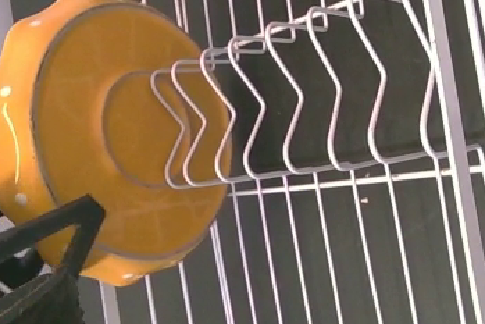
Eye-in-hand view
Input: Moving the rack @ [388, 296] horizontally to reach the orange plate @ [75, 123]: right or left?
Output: left
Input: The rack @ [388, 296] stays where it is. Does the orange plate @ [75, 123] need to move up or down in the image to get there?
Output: down
